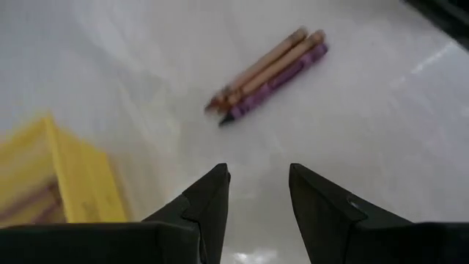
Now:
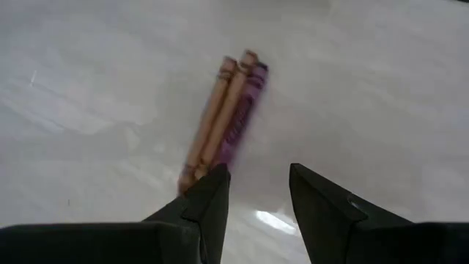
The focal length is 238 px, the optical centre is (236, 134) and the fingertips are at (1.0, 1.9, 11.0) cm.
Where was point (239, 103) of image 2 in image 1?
[293, 63]
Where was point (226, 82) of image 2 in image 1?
[290, 45]
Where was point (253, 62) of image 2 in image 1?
[319, 40]
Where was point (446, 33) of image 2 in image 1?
out of view
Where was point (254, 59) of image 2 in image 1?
[321, 39]
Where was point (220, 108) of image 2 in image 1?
[276, 60]
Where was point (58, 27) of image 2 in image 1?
out of view
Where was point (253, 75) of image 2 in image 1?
[314, 50]
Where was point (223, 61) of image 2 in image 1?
[298, 30]
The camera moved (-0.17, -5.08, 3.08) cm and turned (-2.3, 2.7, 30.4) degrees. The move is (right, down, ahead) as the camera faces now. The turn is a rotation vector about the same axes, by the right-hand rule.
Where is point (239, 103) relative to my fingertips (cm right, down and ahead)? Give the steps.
In image 1: (293, 63)
Lens distortion: small
Corrected for the turn = (293, 63) rotated by (2.3, -2.7, -30.4) degrees = (236, 37)
Parallax in y = 37 - 103 = -66 px
Pixels from centre = 37 - 134 = -97 px
Depth = (focal length · move down - pixels from centre · move ahead) / parallax = (238 · (-5.08) - (-97) · 3.08) / (-66) = (-1209.04 - (-298.76)) / (-66) = -910.28 / (-66) = 13.8 cm
Right of the camera = (x - centre x) · depth / focal length = (239 - 236) · 13.8 / 238 = 0.2 cm
Down from the camera = (y - centre y) · depth / focal length = (103 - 134) · 13.8 / 238 = -1.8 cm
From the fingertips = (right, down, depth) - fingertips = (0.2, -1.8, 13.8) - (1.0, 1.9, 11.0) = (-0.8, -3.7, 2.8) cm
Between the fingers? no
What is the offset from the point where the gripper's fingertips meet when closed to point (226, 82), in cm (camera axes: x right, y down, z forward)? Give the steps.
In image 1: (290, 45)
Lens distortion: small
Corrected for the turn = (290, 45) rotated by (2.3, -2.7, -30.4) degrees = (224, 22)
Parallax in y = 22 - 82 = -60 px
Pixels from centre = 22 - 134 = -112 px
Depth = (focal length · move down - pixels from centre · move ahead) / parallax = (238 · (-5.08) - (-112) · 3.08) / (-60) = (-1209.04 - (-344.96)) / (-60) = -864.08 / (-60) = 14.4 cm
Right of the camera = (x - centre x) · depth / focal length = (226 - 236) · 14.4 / 238 = -0.6 cm
Down from the camera = (y - centre y) · depth / focal length = (82 - 134) · 14.4 / 238 = -3.1 cm
From the fingertips = (right, down, depth) - fingertips = (-0.6, -3.1, 14.4) - (1.0, 1.9, 11.0) = (-1.6, -5.0, 3.4) cm
Between the fingers? no
